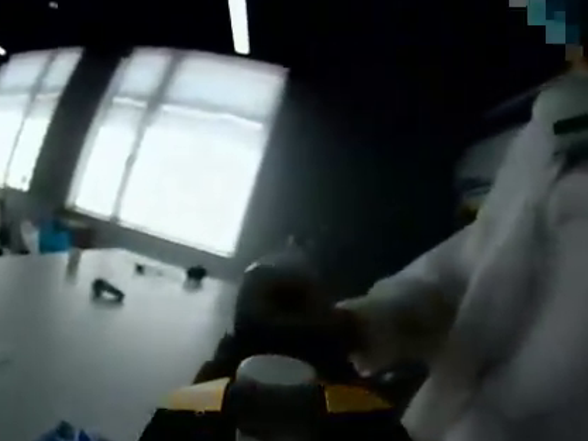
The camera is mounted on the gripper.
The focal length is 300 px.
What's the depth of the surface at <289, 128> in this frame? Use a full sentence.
Seen from the camera, the surface at <289, 128> lies at a depth of 8.7 feet.
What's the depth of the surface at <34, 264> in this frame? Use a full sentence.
Seen from the camera, the surface at <34, 264> lies at a depth of 2.8 feet.
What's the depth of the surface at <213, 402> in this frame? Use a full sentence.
Seen from the camera, the surface at <213, 402> lies at a depth of 0.3 feet.
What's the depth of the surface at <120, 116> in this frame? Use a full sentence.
Seen from the camera, the surface at <120, 116> lies at a depth of 8.0 feet.
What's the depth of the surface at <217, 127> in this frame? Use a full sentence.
Seen from the camera, the surface at <217, 127> lies at a depth of 8.5 feet.
